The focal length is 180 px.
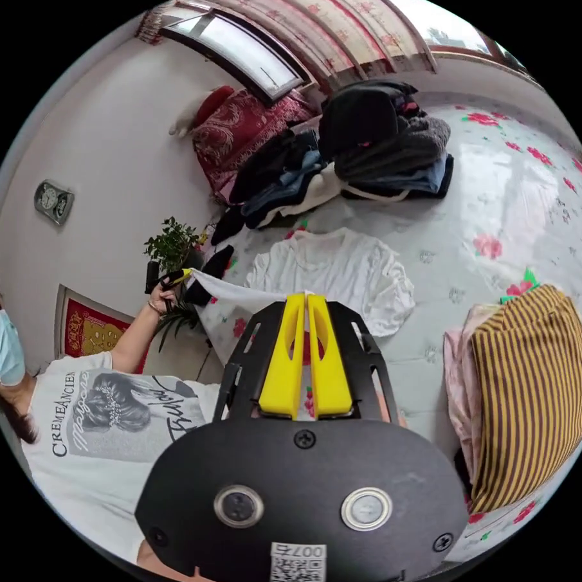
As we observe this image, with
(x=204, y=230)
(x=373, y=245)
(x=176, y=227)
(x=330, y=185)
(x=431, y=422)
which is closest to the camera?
(x=431, y=422)

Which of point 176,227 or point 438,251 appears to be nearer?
point 438,251

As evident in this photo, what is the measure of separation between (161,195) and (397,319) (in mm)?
1840

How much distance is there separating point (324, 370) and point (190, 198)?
1829 millimetres

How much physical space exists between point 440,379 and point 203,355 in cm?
242.6

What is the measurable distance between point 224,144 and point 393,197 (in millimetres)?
1242

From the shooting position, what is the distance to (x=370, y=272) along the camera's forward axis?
444 millimetres

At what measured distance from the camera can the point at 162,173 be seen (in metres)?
1.14

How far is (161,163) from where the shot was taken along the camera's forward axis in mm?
1090

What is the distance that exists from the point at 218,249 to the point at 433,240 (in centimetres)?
118.8

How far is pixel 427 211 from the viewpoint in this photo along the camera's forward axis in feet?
1.30

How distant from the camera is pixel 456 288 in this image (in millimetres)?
292

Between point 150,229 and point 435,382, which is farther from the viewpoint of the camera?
point 150,229

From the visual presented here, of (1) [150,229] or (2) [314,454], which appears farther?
(1) [150,229]

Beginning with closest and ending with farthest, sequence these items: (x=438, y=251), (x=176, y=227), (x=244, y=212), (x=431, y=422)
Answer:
(x=431, y=422), (x=438, y=251), (x=244, y=212), (x=176, y=227)

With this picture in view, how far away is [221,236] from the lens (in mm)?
1194

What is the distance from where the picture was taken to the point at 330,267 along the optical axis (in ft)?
1.74

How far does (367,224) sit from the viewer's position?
1.686 ft

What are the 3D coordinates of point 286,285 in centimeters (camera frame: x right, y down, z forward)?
(-1.6, -2.0, 61.5)

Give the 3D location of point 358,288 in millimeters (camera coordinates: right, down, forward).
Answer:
(174, -8, 444)

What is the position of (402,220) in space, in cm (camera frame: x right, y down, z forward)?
(32.0, -21.0, 44.2)

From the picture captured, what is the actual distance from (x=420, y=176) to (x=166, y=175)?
177.9 centimetres

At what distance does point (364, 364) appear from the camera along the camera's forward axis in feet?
0.22
